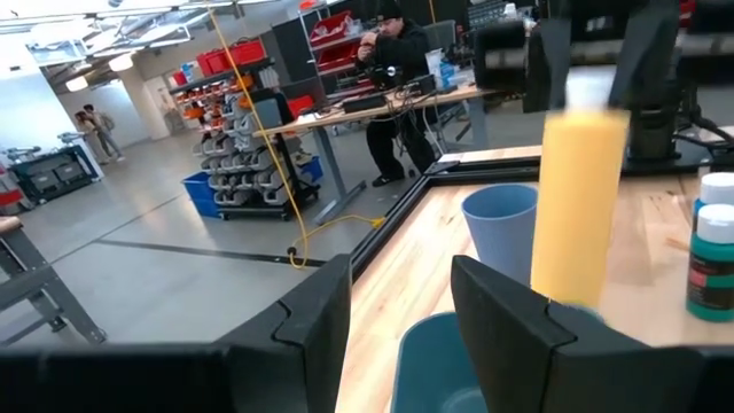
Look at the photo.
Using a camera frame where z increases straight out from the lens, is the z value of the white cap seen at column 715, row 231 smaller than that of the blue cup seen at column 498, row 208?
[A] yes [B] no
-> A
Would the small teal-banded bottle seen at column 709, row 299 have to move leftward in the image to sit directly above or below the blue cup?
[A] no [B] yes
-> B
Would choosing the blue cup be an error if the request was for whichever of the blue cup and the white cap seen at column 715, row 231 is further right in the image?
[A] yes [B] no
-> A
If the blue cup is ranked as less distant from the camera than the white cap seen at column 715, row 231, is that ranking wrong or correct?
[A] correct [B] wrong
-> B
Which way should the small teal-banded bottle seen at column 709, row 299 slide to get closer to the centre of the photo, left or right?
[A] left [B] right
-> A
